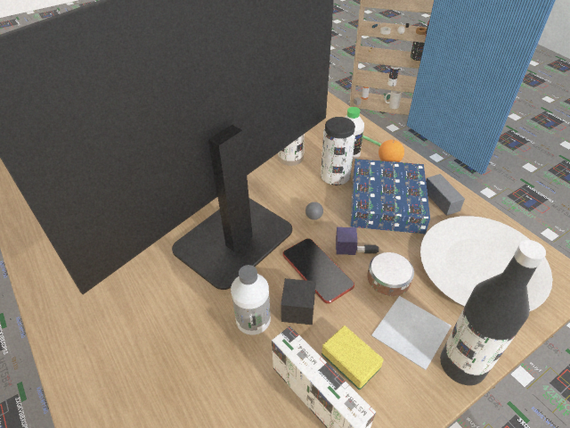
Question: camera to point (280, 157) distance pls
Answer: It's 1117mm away.

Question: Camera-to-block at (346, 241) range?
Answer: Around 891mm.

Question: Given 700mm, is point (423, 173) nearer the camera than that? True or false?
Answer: false

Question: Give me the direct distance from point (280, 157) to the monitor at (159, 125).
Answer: 506mm

